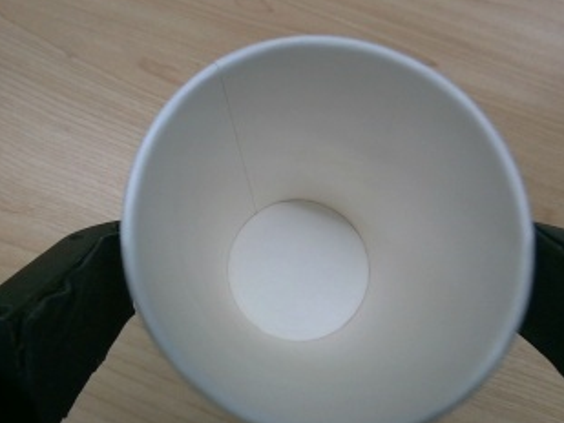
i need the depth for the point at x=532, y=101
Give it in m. The depth is 0.205 m.
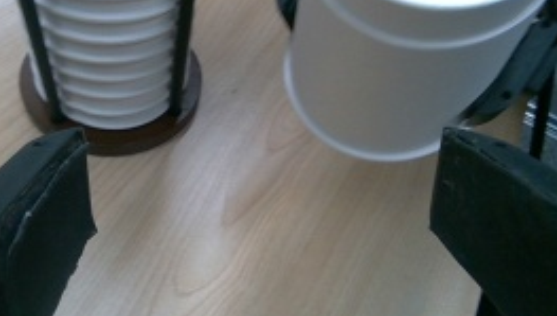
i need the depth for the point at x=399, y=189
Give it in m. The depth is 0.283 m.
